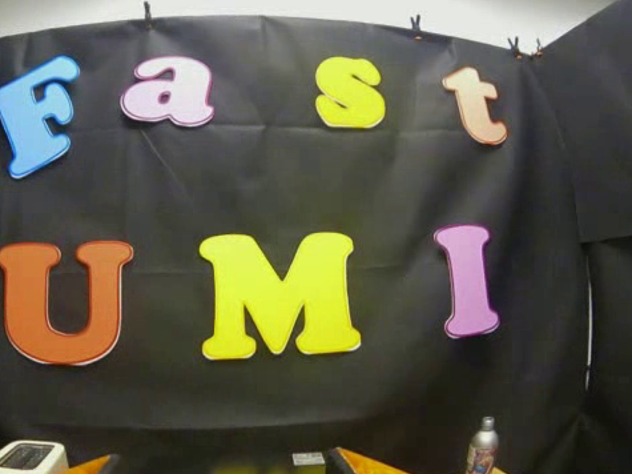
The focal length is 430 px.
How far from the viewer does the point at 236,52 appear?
98.1 cm

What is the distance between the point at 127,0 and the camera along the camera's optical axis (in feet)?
3.632

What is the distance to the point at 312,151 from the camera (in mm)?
959

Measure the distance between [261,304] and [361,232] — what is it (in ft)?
0.923

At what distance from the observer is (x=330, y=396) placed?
811 mm

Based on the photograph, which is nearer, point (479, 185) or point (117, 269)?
point (117, 269)

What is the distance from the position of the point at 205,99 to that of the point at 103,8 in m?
0.658

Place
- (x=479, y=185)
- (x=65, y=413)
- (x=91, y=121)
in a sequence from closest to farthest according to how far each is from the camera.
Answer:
(x=65, y=413) < (x=91, y=121) < (x=479, y=185)

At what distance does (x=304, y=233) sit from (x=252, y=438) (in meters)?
0.497

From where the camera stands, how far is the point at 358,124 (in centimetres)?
100.6

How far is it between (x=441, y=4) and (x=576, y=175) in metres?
0.756

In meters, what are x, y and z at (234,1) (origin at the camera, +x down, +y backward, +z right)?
(-0.847, -1.137, -0.208)

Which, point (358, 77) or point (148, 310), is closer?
point (148, 310)

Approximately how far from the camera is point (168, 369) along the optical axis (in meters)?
0.759

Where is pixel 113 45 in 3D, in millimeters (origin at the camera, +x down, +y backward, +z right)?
(-577, -905, -484)

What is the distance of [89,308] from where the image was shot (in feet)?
2.471

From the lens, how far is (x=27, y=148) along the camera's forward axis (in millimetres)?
791

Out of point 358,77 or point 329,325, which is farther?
point 358,77

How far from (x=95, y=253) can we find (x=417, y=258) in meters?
0.689

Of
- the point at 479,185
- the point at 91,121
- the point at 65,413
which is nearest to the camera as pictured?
the point at 65,413

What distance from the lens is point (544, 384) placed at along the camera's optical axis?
0.909 meters

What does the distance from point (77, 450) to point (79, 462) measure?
32mm

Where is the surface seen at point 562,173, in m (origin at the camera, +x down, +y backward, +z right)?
(-0.215, -1.058, 0.710)
